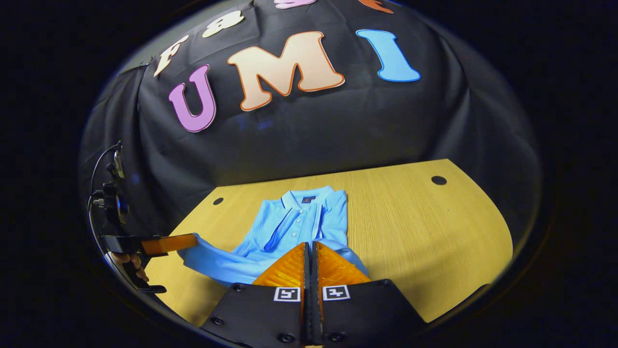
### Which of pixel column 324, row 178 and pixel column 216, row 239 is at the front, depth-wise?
The nearer one is pixel column 216, row 239.

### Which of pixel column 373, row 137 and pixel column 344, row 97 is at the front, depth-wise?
The nearer one is pixel column 344, row 97.

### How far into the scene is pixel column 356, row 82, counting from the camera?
It's about 14.8 inches away.

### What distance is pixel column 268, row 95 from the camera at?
It's 16.6 inches away.

